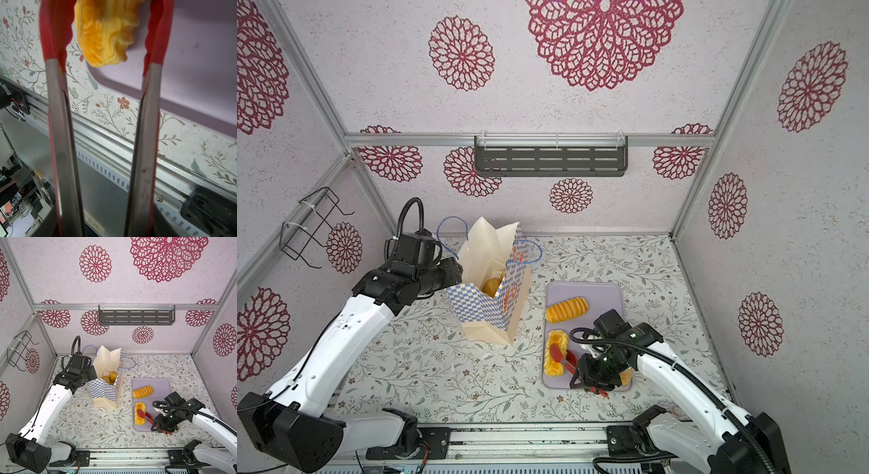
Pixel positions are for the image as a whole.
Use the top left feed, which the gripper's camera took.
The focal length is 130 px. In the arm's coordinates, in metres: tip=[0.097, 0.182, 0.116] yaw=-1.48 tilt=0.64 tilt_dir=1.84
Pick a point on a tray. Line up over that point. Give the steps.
Tray: pixel (224, 61)
Spot straight below the gripper: (154, 118)
Gap right in the picture ≈ 0.044 m
Gap up in the picture ≈ 0.071 m
Picture right, in the arm's axes = (cos(yaw), sin(yaw)) = (cos(-1.48), sin(-1.48)) = (0.091, -0.996)
Picture up, in the arm's axes = (-sin(yaw), cos(yaw)) = (0.996, 0.091)
Move = gap right × picture right + gap up × picture up = 0.044 × (0.091, -0.996) + 0.071 × (0.996, 0.091) = (0.075, -0.037) m
New position = tip + move = (0.097, 0.182) + (0.075, -0.037) = (0.172, 0.145) m
Distance to move = √(0.075² + (-0.037)²) = 0.084 m
Lined up to begin with (within 0.02 m)? 0.084 ≥ 0.02, so no
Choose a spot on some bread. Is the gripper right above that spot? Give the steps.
Bread: pixel (106, 34)
Spot straight below the gripper: (154, 118)
Gap right in the picture ≈ -0.041 m
Gap up in the picture ≈ 0.087 m
Picture right, in the arm's axes = (cos(yaw), sin(yaw)) = (cos(-1.48), sin(-1.48)) = (0.091, -0.996)
Picture up, in the arm's axes = (-sin(yaw), cos(yaw)) = (0.996, 0.091)
Move = gap right × picture right + gap up × picture up = -0.041 × (0.091, -0.996) + 0.087 × (0.996, 0.091) = (0.083, 0.049) m
New position = tip + move = (0.097, 0.182) + (0.083, 0.049) = (0.180, 0.231) m
Distance to move = √(0.083² + 0.049²) = 0.096 m
Lined up (within 0.02 m)? 0.096 ≥ 0.02, so no
